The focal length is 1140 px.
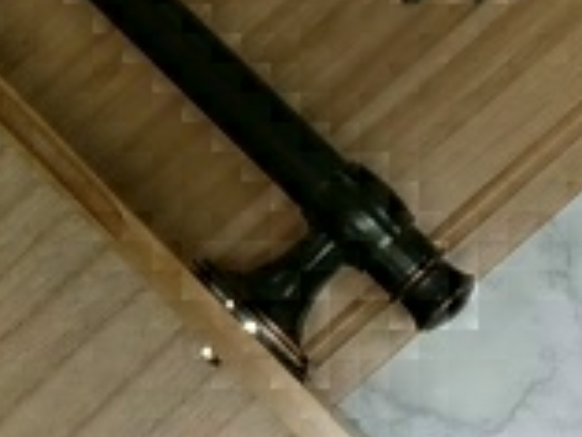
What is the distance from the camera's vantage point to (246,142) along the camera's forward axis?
379mm

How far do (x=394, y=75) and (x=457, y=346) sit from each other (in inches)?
4.10

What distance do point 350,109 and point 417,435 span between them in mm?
124

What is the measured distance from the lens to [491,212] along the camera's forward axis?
42.5 centimetres

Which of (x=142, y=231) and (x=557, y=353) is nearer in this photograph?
(x=142, y=231)

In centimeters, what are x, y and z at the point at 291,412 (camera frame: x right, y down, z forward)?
(0.0, 5.6, 33.3)

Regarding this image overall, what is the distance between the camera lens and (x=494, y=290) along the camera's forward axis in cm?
43.4

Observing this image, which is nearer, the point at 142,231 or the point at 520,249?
the point at 142,231

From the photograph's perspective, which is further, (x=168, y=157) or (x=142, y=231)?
(x=168, y=157)

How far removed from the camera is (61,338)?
0.424 m

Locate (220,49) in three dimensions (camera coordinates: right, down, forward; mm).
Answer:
(-24, -57, 384)

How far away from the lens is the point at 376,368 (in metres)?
0.422

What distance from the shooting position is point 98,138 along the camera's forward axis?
0.437 metres

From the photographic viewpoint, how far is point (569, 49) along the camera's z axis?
43.0cm

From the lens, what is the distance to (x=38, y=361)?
42.3 cm

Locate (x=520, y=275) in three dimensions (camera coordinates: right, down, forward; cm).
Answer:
(8.5, 2.1, 43.4)

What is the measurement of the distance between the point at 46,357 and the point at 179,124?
10.2 cm

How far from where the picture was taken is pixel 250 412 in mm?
417

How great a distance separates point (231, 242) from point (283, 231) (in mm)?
20

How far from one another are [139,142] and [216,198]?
0.123ft

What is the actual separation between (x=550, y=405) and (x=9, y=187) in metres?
0.218
